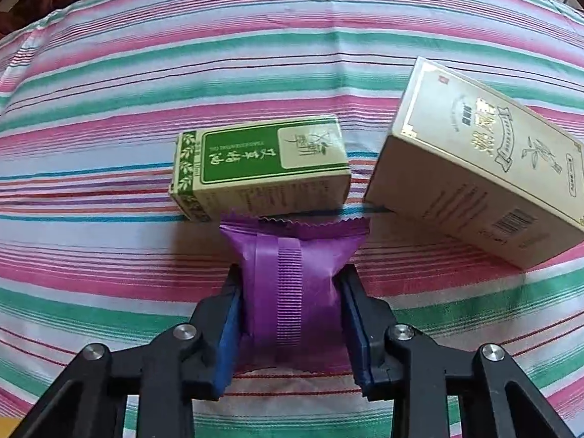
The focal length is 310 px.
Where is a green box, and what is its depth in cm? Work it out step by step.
Position in the image: (282, 164)
Endpoints: (173, 176), (347, 160)
Size in the image = √((347 - 173)² + (176 - 160)²) = 175 px
Actual size ≈ 6.9 cm
Depth = focal length · actual size / size in the image = 310 · 6.9 / 175 = 12.2 cm
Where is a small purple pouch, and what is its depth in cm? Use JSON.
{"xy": [291, 262], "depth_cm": 9.9}
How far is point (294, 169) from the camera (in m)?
0.118
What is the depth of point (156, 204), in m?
0.145
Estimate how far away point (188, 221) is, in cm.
14.0
